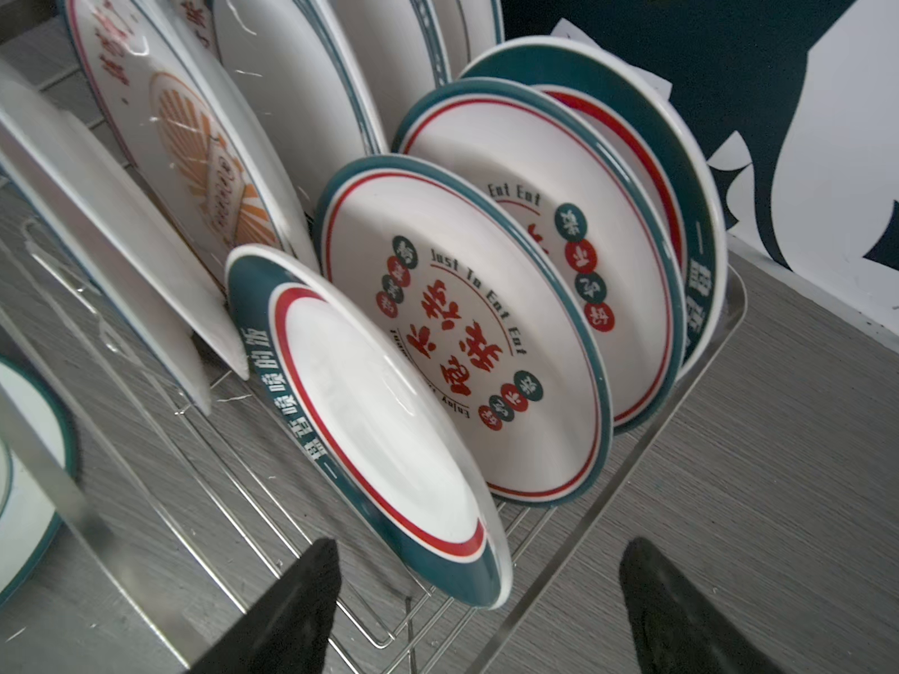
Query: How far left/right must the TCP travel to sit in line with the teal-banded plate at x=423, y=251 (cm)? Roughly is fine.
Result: 3 cm to the left
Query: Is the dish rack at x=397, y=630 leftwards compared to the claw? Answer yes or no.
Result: yes
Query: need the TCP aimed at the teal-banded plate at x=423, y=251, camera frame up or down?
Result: up
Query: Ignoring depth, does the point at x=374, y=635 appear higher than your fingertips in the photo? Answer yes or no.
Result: no
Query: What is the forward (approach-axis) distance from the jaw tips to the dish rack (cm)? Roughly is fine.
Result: 9 cm
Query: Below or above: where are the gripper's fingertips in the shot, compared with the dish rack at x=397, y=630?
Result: above
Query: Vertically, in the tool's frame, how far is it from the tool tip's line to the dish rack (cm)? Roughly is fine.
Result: 19 cm down
